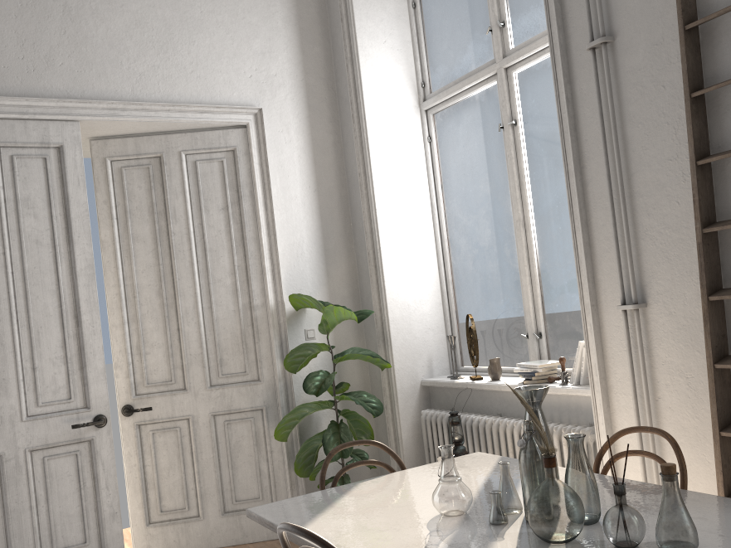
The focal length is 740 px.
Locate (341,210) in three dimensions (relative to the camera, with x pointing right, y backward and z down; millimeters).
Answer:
(-173, -5341, -455)

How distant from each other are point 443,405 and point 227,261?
1.77m

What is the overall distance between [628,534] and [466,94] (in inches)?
140

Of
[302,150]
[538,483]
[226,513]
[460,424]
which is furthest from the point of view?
[302,150]

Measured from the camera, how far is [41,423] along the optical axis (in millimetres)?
4277

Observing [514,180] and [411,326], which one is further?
[411,326]

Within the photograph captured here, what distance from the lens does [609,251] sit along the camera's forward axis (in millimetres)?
3290

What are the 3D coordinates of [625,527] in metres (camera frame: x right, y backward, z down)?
(0.66, -1.85, 0.65)

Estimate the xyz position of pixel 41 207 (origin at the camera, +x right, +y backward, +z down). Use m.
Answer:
(-1.92, -4.42, -0.39)

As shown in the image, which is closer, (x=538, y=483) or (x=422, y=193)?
(x=538, y=483)

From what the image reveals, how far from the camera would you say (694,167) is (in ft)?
9.08

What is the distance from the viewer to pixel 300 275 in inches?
202

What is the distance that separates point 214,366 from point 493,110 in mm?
2485

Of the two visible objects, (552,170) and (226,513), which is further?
(226,513)

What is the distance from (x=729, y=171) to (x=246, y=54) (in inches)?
134

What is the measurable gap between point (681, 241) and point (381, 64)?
2.85 metres

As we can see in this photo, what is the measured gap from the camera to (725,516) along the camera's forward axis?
6.70 ft

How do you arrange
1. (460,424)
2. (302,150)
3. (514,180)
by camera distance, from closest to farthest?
(460,424) < (514,180) < (302,150)

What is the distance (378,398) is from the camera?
5221 millimetres

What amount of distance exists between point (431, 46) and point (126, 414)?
129 inches

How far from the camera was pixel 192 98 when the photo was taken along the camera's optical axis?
489 cm

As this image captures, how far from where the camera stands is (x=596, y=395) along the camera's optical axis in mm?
3411

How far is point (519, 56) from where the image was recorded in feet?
14.4
